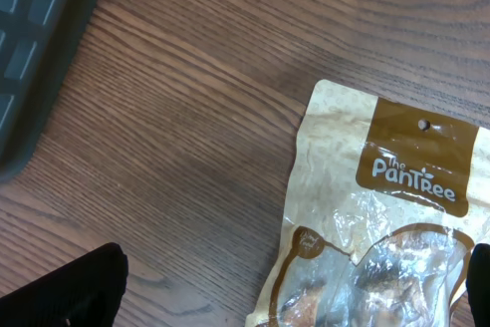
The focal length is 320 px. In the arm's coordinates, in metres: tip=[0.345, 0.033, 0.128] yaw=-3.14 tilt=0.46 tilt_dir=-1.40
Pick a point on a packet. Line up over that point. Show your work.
Packet: pixel (413, 182)
Going straight down, the gripper lands at: (305, 199)
Gap right in the picture: about 0.067 m
Gap up in the picture: about 0.013 m
Picture right, in the arm's axes = (cos(yaw), sin(yaw)) = (cos(-3.14), sin(-3.14)) = (-1.000, -0.002)
Picture up, in the arm's axes = (-sin(yaw), cos(yaw)) = (0.002, -1.000)
Move = gap right * picture right + gap up * picture up = 0.067 * (-1.000, -0.002) + 0.013 * (0.002, -1.000) = (-0.067, -0.013) m
Target = tip + move = (0.345, 0.033) + (-0.067, -0.013) = (0.278, 0.020) m
Distance to move = sqrt((-0.067)^2 + (-0.013)^2) = 0.068 m
Lined up to begin with (within 0.02 m)? 0.068 >= 0.02, so no
